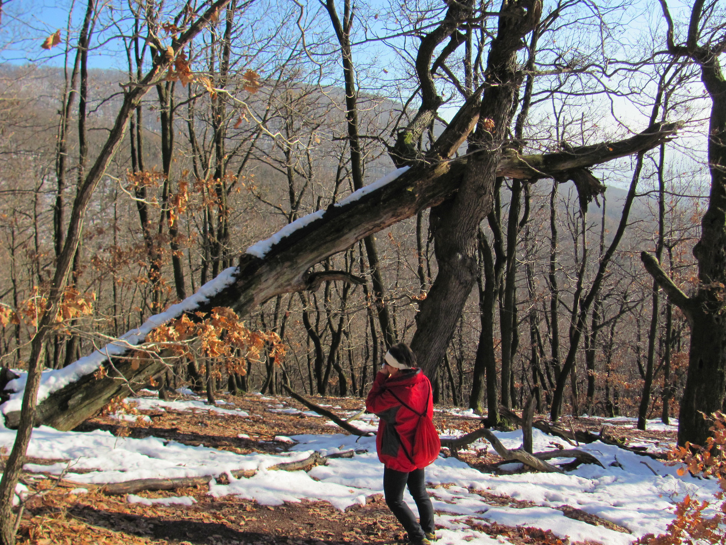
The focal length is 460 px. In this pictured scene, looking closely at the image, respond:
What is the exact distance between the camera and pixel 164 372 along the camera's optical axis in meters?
5.72

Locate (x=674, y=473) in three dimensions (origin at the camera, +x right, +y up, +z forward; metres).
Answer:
(4.46, -2.87, 6.53)

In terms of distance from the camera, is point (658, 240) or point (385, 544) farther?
point (658, 240)

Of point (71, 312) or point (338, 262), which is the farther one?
point (338, 262)

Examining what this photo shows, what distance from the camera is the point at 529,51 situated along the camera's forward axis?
270 inches

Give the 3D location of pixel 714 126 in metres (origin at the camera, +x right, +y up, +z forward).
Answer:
(5.51, 2.29, 7.15)

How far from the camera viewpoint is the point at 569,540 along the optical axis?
378 centimetres

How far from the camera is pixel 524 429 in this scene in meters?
6.05

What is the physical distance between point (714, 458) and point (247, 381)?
603 inches

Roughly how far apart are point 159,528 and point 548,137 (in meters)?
5.68

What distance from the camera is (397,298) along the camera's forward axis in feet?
26.5

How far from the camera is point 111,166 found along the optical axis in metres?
18.2

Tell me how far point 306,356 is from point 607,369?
55.9 ft

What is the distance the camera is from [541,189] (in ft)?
54.7

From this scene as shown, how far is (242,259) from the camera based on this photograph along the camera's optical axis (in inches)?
235

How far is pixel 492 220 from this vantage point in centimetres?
1003

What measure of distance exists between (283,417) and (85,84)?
876 cm

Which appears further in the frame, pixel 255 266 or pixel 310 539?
pixel 255 266

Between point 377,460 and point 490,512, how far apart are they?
1713mm

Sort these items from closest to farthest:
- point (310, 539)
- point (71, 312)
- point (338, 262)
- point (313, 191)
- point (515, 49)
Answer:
1. point (71, 312)
2. point (310, 539)
3. point (515, 49)
4. point (313, 191)
5. point (338, 262)

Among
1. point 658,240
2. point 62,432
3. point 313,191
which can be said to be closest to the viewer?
point 62,432

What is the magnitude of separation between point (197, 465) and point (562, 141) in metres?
6.13

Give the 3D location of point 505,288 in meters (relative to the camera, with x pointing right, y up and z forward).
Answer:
(3.18, -0.36, 10.17)
